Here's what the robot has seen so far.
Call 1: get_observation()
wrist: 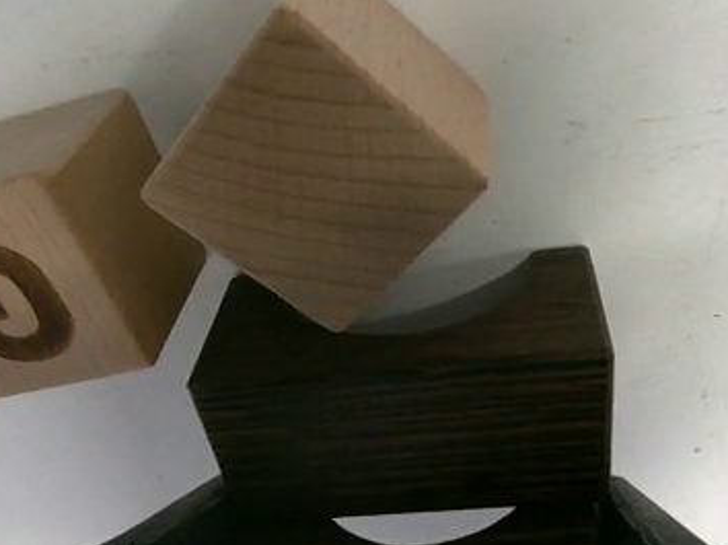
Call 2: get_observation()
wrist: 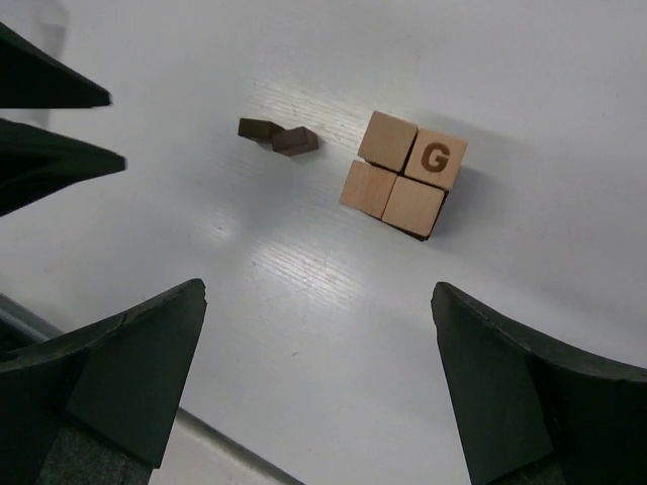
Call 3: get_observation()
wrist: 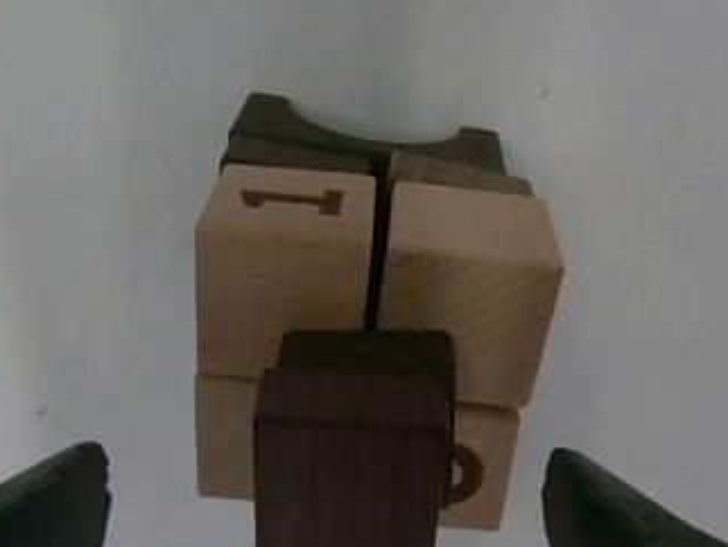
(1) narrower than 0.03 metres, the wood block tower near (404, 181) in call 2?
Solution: no
